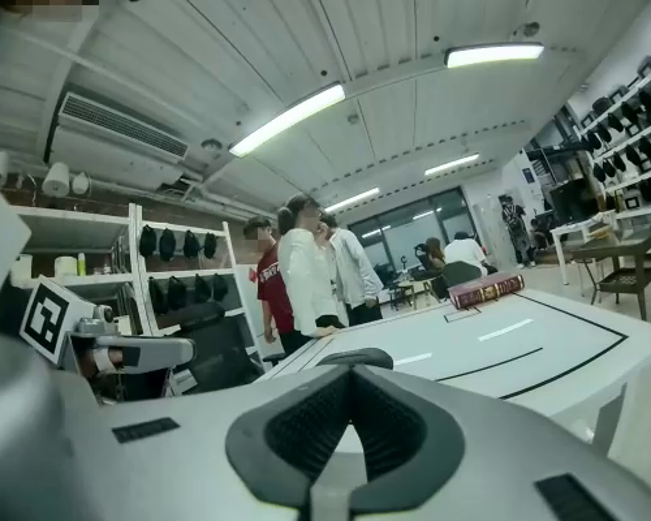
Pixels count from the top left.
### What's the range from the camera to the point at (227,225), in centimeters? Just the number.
220.6

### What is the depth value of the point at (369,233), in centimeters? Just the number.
442.8

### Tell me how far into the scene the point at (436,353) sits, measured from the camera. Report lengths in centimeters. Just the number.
32.7

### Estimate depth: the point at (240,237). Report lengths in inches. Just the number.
134.3

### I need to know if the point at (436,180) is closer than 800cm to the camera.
yes

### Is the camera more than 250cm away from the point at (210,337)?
no

